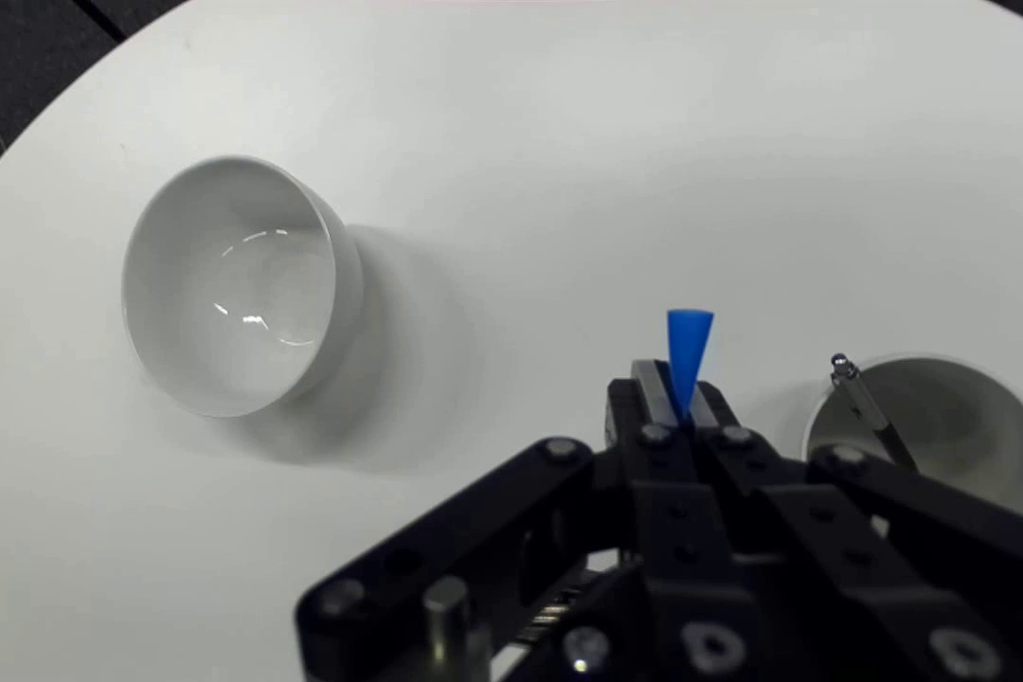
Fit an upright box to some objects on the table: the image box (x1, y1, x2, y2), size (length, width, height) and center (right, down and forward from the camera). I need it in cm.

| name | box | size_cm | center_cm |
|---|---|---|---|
| white bowl | [122, 157, 363, 417] | [15.3, 14.7, 8.3] | [-15.4, -3.4, 41.9] |

